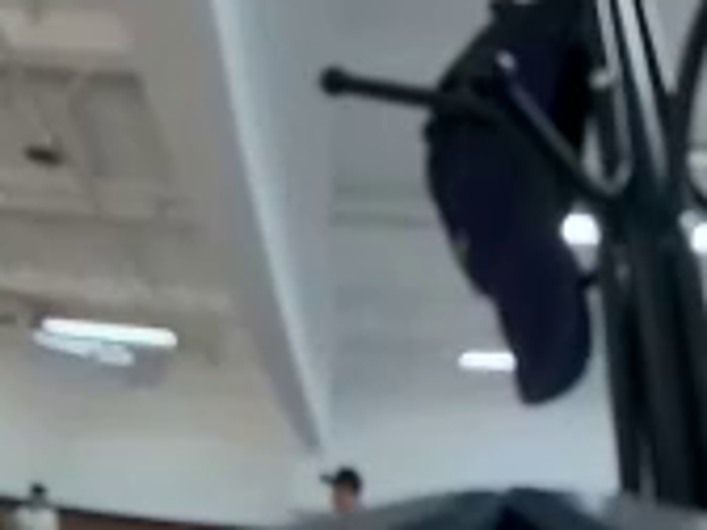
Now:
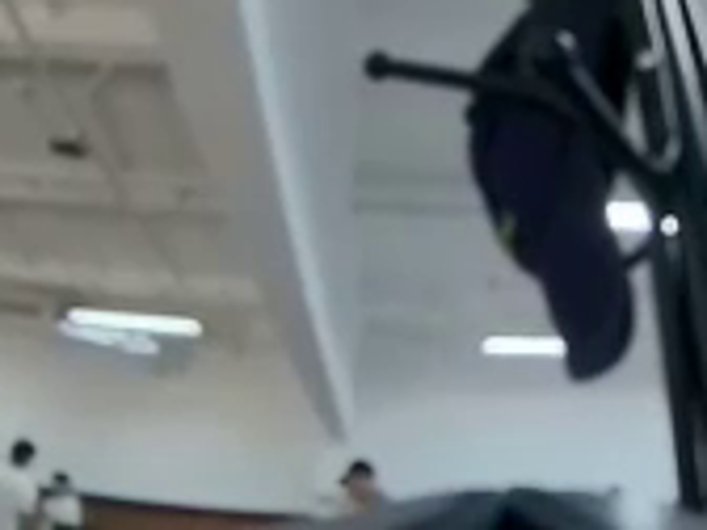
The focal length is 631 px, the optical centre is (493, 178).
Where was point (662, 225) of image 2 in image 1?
[611, 246]
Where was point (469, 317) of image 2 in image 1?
[447, 331]
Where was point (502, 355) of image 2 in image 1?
[478, 369]
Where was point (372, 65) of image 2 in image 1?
[328, 80]
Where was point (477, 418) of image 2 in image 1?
[457, 430]
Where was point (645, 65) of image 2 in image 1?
[600, 84]
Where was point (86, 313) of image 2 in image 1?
[61, 322]
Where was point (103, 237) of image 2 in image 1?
[78, 246]
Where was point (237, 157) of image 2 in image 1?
[211, 168]
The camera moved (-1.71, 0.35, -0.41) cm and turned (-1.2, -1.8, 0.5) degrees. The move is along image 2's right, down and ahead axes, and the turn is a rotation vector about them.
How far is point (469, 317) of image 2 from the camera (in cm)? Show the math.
Same point in image 1: (447, 331)
Lens distortion: small
With the camera's turn undone = (447, 331) rotated by (1.2, 1.8, -0.5) degrees = (468, 317)
Disparity in x = 468 - 469 = -1 px, too small to triangulate
Estimated depth ≈ 603.7 cm
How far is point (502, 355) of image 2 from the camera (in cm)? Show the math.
Same point in image 1: (478, 369)
Lens distortion: small
With the camera's turn undone = (478, 369) rotated by (1.2, 1.8, -0.5) degrees = (499, 355)
Disparity in x = 499 - 502 = -3 px, too small to triangulate
Estimated depth ≈ 613.0 cm
